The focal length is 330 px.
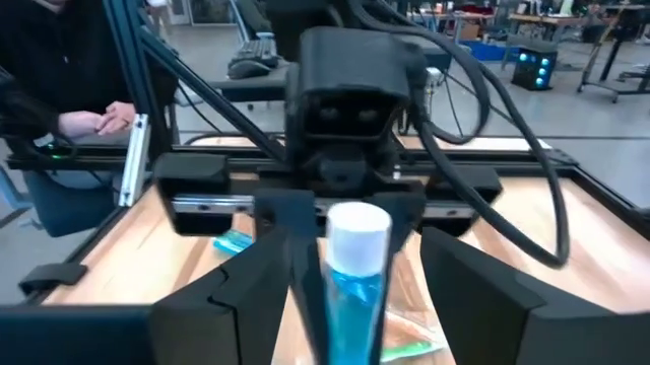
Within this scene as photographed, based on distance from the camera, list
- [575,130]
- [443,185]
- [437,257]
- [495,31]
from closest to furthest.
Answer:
[437,257] → [443,185] → [575,130] → [495,31]

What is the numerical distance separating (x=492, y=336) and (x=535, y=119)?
3.882 meters

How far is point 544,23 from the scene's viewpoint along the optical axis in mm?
4534

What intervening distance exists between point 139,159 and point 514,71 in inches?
203.00

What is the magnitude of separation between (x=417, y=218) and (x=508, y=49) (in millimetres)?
5782

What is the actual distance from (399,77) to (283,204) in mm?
79

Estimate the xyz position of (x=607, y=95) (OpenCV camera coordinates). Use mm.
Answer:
(3410, -1061, 3939)

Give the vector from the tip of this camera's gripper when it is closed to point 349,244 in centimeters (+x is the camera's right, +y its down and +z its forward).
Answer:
(-0.2, 0.3, 0.6)

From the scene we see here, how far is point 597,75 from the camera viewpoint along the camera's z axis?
424.0cm

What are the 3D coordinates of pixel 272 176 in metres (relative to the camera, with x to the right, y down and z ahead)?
(-0.028, -0.004, 0.179)

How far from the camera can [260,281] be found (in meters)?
0.072

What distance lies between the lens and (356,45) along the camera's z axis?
0.150 m

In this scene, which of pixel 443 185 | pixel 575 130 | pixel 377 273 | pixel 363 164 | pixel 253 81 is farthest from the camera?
pixel 575 130

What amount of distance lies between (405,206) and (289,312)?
0.714ft

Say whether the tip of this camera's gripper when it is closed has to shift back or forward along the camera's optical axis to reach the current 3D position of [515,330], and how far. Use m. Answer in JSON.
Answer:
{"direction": "back", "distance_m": 0.048}

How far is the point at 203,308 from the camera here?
56 millimetres

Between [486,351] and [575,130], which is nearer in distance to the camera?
[486,351]

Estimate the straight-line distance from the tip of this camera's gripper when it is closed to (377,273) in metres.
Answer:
0.021

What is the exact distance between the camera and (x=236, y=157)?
0.611m

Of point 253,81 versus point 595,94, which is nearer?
point 253,81

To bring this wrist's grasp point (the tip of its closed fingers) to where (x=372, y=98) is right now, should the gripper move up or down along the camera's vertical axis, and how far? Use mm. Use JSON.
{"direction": "up", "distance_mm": 56}

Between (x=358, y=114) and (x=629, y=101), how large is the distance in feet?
16.596

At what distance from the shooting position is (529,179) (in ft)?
1.882

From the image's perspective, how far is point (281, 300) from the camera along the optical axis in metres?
0.093

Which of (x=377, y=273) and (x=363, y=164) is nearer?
(x=377, y=273)

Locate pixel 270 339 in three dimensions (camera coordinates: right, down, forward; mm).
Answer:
(-14, 39, 83)

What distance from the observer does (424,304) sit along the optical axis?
13.54 inches
